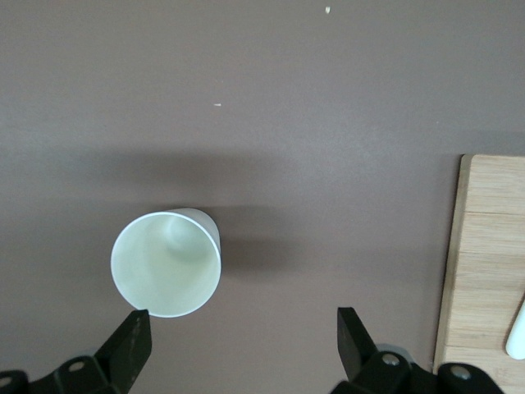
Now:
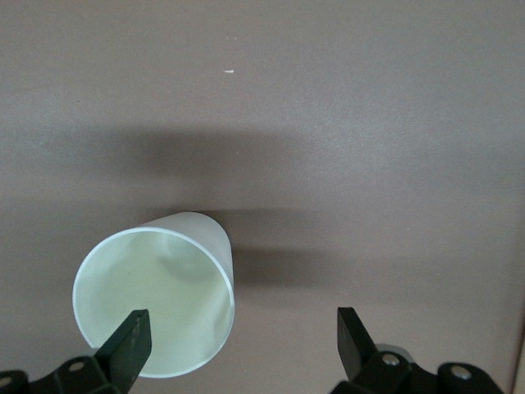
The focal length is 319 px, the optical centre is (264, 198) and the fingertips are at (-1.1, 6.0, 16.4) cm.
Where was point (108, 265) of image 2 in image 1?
[132, 243]
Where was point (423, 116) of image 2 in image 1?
[359, 136]
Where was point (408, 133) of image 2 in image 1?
[349, 149]
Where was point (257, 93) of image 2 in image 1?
[238, 120]
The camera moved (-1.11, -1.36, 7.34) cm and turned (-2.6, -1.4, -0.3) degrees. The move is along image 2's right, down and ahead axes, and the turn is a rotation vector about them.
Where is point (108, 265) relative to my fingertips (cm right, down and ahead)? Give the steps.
Match in image 1: (132, 243)
Lens distortion: small
Corrected for the turn = (132, 243) rotated by (2.6, 1.4, 0.3) degrees = (142, 227)
Shift in y = 227 - 265 = -38 px
Pixels from centre = 227 - 198 = 29 px
Depth = (focal length * move down - pixels from centre * move ahead) / shift = (319 * (-1.36) - 29 * 7.34) / (-38) = (-433.84 - 212.86) / (-38) = -646.7 / (-38) = 17.0 cm
Right of the camera = (x - centre x) * depth / focal length = (108 - 264) * 17.0 / 319 = -8.3 cm
Down from the camera = (y - centre y) * depth / focal length = (265 - 198) * 17.0 / 319 = 3.6 cm
From the fingertips = (right, down, depth) - fingertips = (-8.3, 3.6, 17.0) - (-1.1, 6.0, 16.4) = (-7.2, -2.4, 0.6) cm
Would closing now pinch that exact spot? no
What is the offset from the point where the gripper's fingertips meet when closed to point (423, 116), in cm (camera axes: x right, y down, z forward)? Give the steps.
Match in image 1: (359, 136)
Lens distortion: small
Corrected for the turn = (359, 136) rotated by (2.6, 1.4, 0.3) degrees = (369, 121)
Shift in x = 369 - 423 = -54 px
Pixels from centre = 369 - 264 = 105 px
Depth = (focal length * move right - pixels from centre * move ahead) / shift = (319 * (-1.11) - 105 * 7.34) / (-54) = (-354.09 - 770.7) / (-54) = -1124.79 / (-54) = 20.8 cm
Right of the camera = (x - centre x) * depth / focal length = (423 - 264) * 20.8 / 319 = 10.4 cm
Down from the camera = (y - centre y) * depth / focal length = (116 - 198) * 20.8 / 319 = -5.3 cm
From the fingertips = (right, down, depth) - fingertips = (10.4, -5.3, 20.8) - (-1.1, 6.0, 16.4) = (11.5, -11.3, 4.4) cm
Would closing now pinch that exact spot? no
